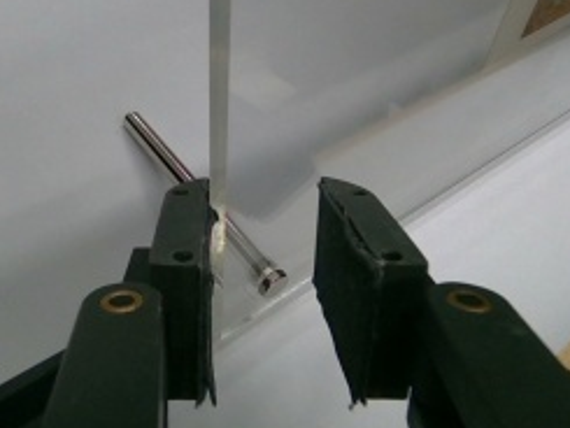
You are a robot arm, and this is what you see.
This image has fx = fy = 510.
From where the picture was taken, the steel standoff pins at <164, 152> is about 5.7 inches away.
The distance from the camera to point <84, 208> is 5.3 inches.
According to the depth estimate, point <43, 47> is 5.9 inches from the camera.
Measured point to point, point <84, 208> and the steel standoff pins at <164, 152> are 1.1 inches apart.
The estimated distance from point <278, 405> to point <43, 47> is 5.0 inches.
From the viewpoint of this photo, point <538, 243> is 7.3 inches away.
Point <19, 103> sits 5.5 inches from the camera.
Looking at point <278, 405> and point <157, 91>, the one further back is point <157, 91>.
